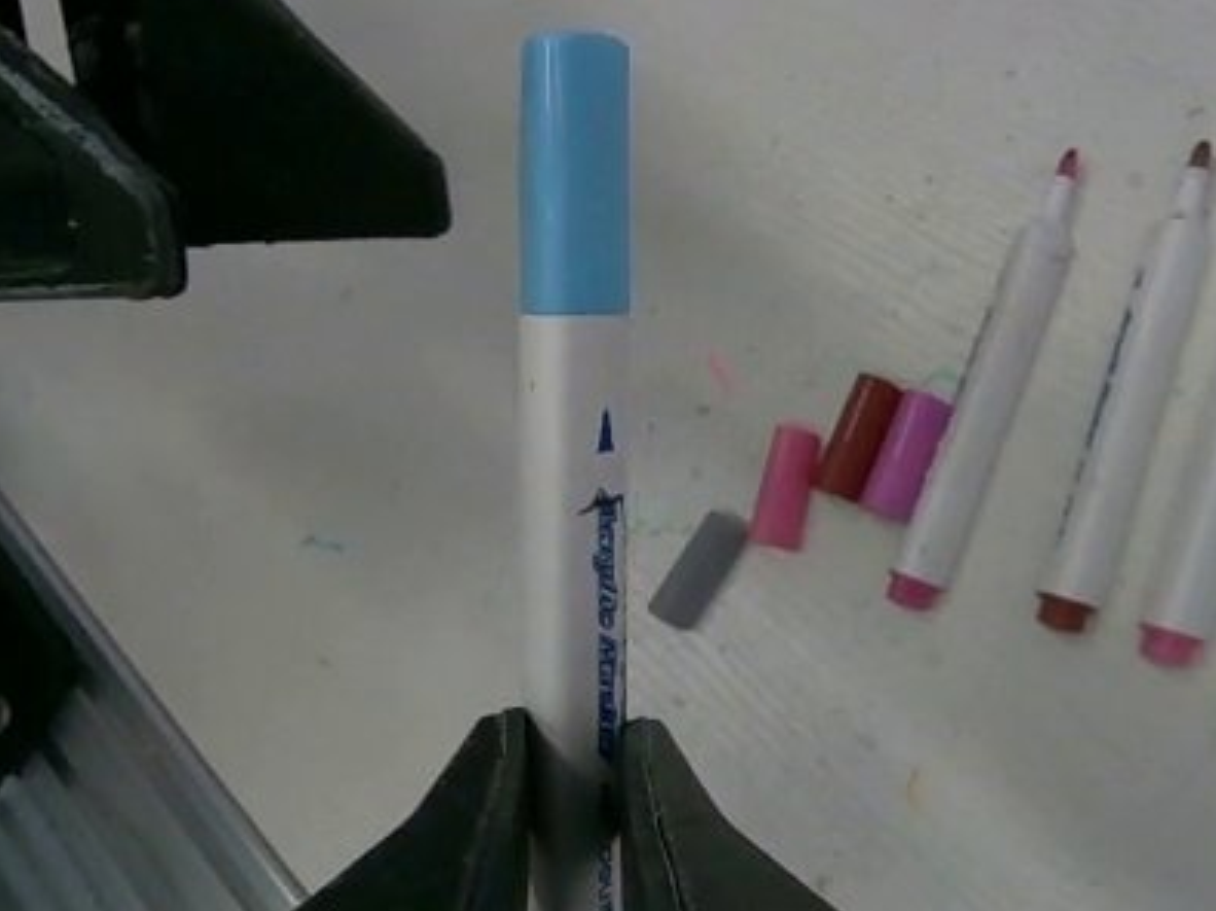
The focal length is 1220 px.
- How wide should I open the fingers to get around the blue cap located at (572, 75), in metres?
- 0.011 m
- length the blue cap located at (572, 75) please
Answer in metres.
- 0.029 m
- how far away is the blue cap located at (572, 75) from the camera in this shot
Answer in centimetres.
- 12.6 cm
